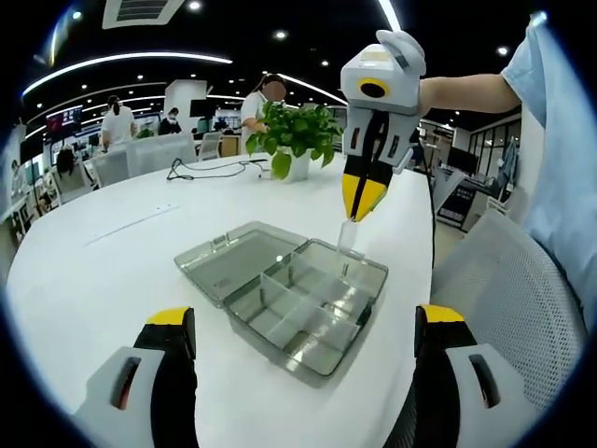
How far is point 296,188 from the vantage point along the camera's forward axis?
64.9 cm

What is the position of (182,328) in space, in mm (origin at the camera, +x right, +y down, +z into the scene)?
(-57, 49, 70)

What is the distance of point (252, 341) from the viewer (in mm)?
170

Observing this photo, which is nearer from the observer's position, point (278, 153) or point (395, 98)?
point (395, 98)

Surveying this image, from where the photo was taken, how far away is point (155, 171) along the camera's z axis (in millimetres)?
813

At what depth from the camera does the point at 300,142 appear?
633 millimetres

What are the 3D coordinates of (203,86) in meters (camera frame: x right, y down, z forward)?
(-2.805, -3.850, 4.022)

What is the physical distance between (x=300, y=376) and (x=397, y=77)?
10.75 inches

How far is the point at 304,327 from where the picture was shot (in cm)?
19.3

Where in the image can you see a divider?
[347,236]

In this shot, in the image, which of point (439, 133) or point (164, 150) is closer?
point (164, 150)

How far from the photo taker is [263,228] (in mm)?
328

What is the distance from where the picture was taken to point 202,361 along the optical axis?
136 millimetres

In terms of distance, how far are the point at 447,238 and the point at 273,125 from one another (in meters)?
2.534

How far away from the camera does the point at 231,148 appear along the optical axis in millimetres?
3919

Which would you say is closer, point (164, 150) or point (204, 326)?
point (204, 326)

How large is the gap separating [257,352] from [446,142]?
5997 millimetres

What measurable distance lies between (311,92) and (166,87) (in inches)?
170.06
